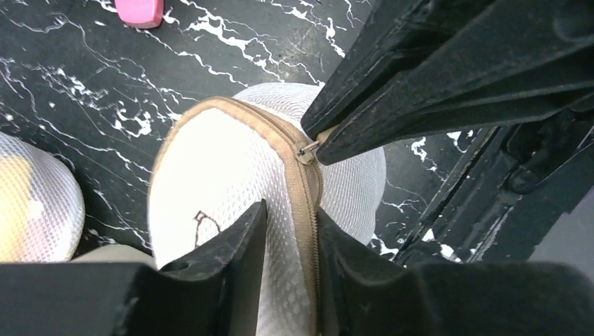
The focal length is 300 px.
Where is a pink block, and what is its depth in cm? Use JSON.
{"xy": [149, 19], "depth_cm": 30.1}
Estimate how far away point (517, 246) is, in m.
0.35
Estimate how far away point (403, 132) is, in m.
0.10
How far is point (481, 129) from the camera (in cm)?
33.5
